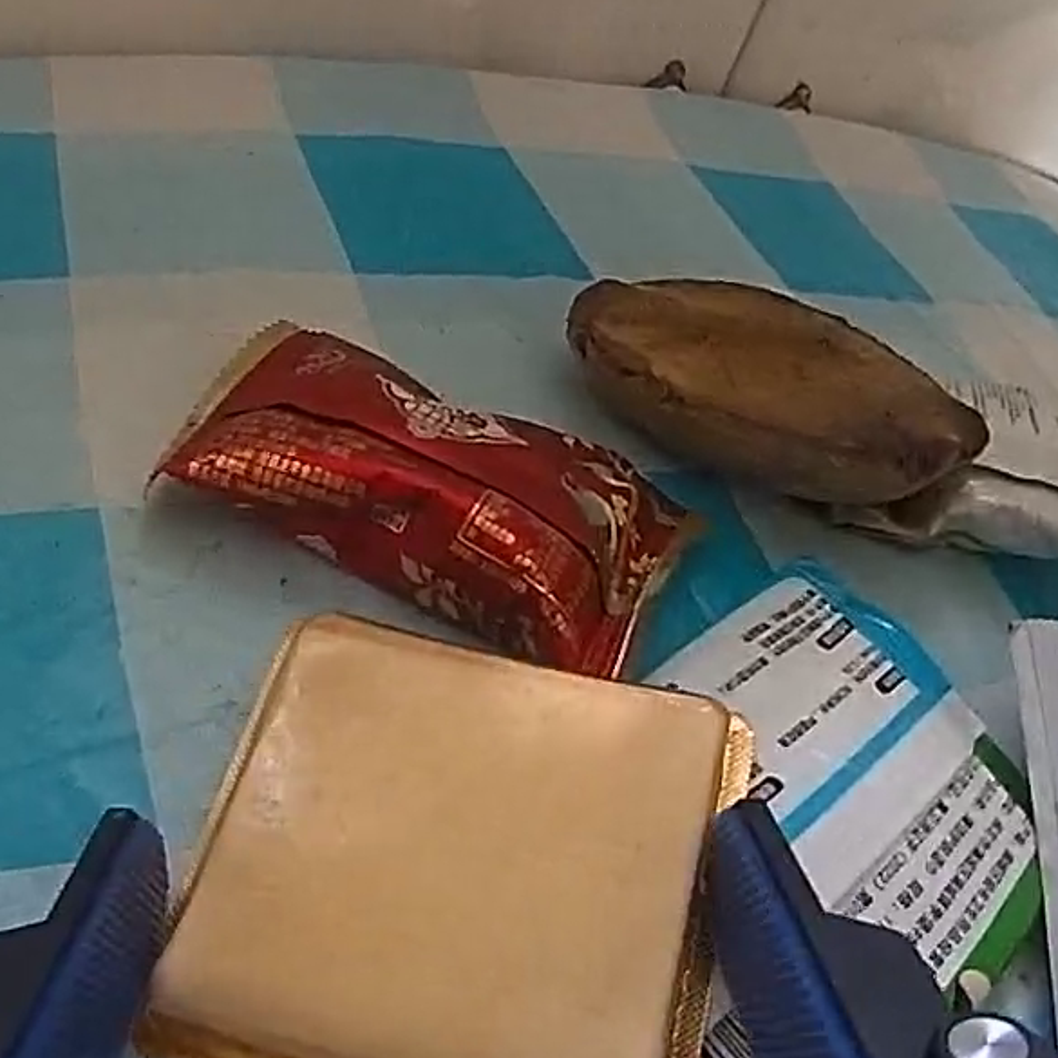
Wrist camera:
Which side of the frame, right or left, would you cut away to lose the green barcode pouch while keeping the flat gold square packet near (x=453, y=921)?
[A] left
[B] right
B
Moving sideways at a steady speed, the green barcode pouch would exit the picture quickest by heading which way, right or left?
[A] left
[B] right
B
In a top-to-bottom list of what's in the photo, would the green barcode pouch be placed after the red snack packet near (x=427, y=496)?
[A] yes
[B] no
A
